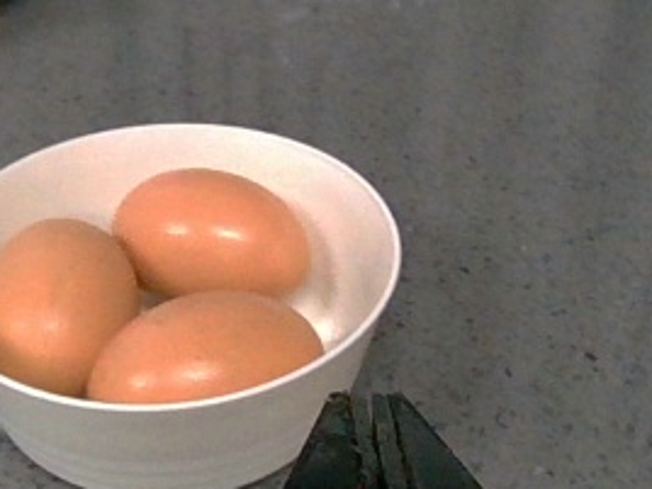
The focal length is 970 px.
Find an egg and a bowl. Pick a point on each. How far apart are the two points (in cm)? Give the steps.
Egg: at (205, 344), depth ≈ 21.8 cm
Bowl: at (210, 446), depth ≈ 21.2 cm
Difference across the image ≈ 2.2 cm
Depth difference = 21.8 − 21.2 = 0.6 cm
Straight-line distance = √(difference across the image² + depth difference²) = √(2.2² + 0.6²) = 2.3 cm
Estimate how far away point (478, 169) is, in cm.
36.5
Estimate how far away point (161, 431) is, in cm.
20.4
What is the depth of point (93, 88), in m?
0.42
